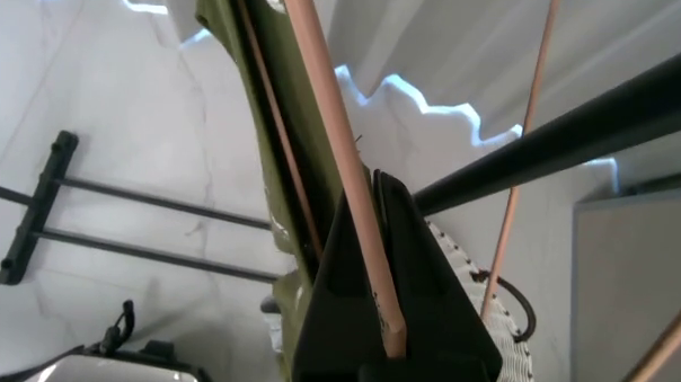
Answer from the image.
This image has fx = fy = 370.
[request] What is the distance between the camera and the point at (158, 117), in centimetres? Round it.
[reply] 107 centimetres
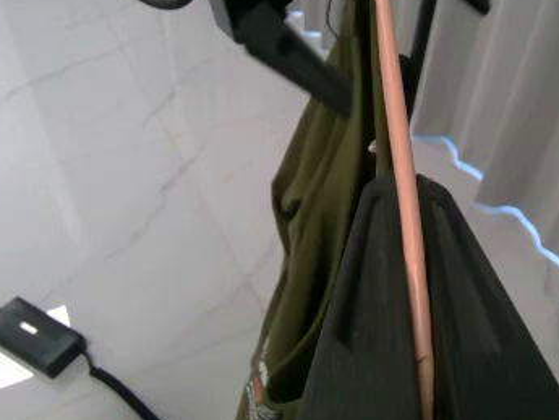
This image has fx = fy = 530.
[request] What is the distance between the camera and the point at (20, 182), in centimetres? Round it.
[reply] 166 centimetres
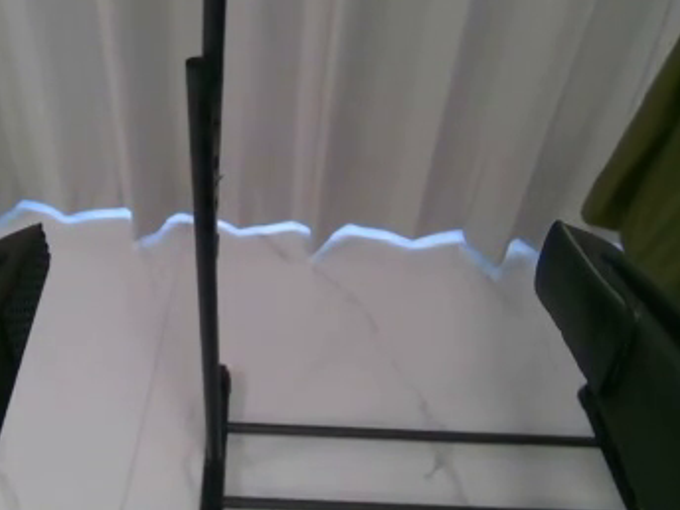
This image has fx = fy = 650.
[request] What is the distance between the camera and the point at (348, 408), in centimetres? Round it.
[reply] 125 centimetres
